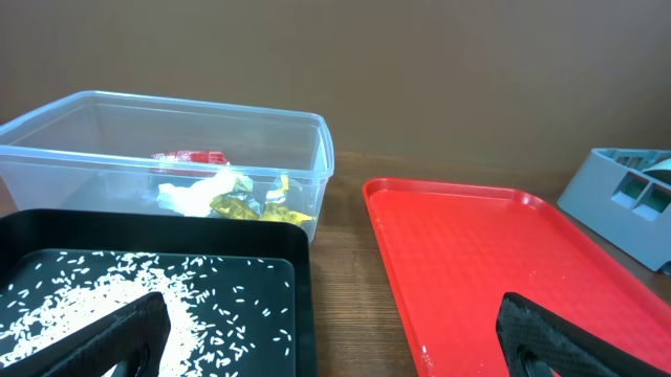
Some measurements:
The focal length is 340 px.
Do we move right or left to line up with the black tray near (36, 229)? left
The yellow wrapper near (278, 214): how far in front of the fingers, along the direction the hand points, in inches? 9
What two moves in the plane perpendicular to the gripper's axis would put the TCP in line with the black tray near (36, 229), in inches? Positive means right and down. (-11, 4)
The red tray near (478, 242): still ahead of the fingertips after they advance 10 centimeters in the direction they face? Yes
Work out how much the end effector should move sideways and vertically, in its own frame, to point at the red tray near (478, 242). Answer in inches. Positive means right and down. (7, 7)
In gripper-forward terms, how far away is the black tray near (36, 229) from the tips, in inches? 7
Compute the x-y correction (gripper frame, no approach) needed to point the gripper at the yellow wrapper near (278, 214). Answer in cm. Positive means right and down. (-6, 10)
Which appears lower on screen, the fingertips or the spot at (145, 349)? The spot at (145, 349)
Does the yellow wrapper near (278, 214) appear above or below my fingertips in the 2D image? Above
